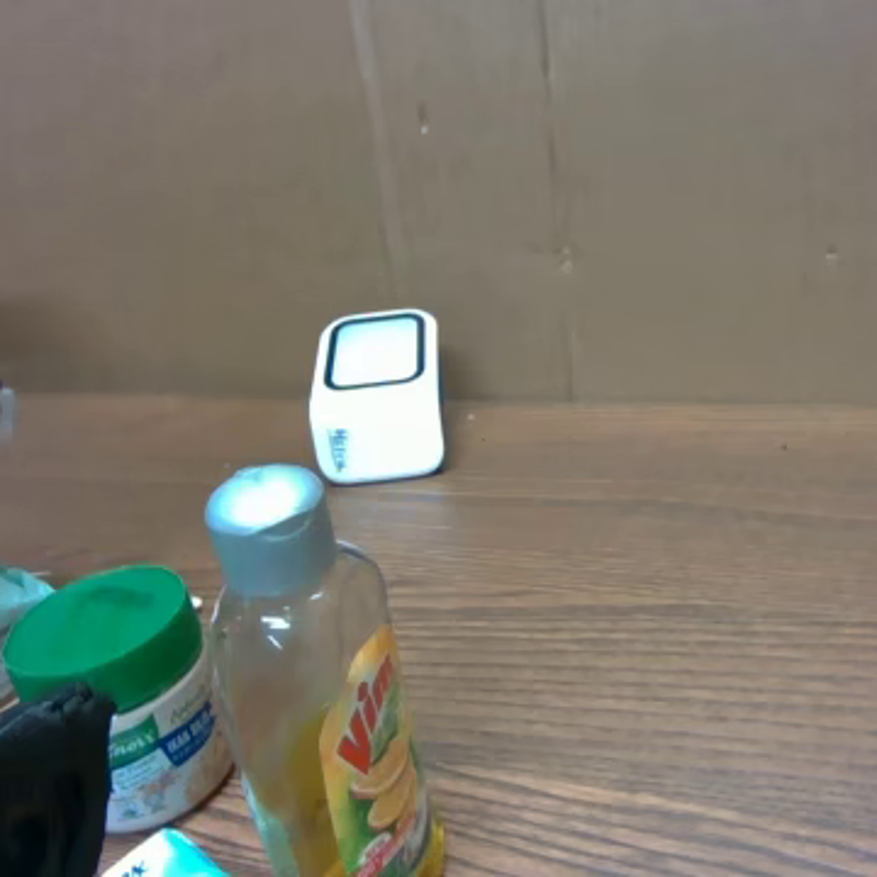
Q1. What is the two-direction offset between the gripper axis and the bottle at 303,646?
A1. 0.061 m to the left, 0.069 m down

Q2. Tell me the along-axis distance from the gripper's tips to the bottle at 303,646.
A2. 0.097 m

